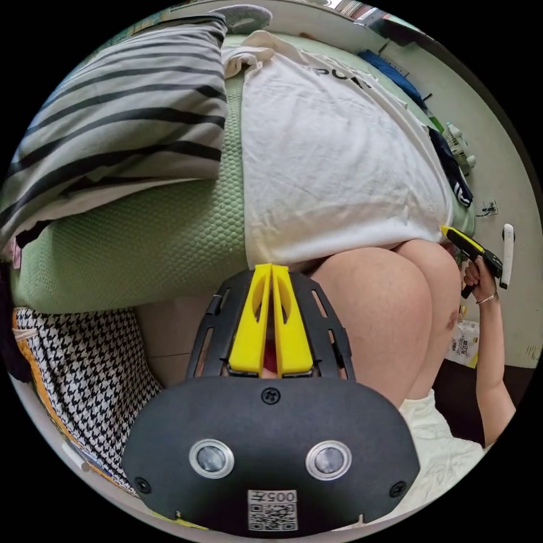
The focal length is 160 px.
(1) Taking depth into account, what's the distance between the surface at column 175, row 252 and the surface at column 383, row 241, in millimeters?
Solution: Approximately 296 mm
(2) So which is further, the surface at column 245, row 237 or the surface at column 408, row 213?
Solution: The surface at column 408, row 213
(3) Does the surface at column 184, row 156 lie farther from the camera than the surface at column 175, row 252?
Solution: No
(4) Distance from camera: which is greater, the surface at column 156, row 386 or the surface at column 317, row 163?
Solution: The surface at column 156, row 386
